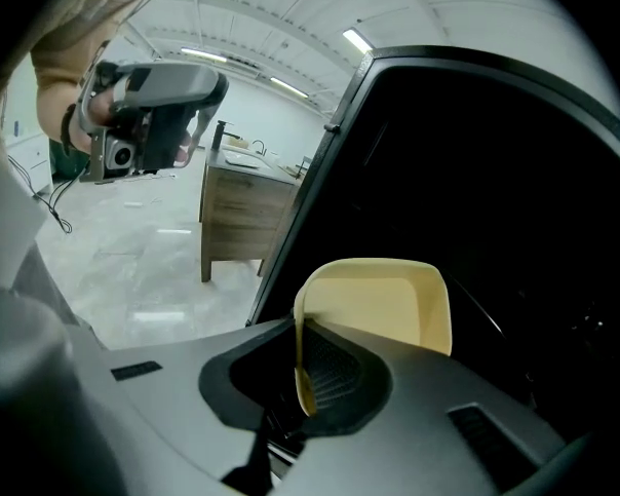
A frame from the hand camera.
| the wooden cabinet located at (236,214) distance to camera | 0.77 m. |
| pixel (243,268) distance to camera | 1.27 m. |
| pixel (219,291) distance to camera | 1.02 m. |
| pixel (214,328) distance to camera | 0.82 m. |
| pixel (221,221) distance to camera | 0.76 m. |
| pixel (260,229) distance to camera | 0.93 m. |
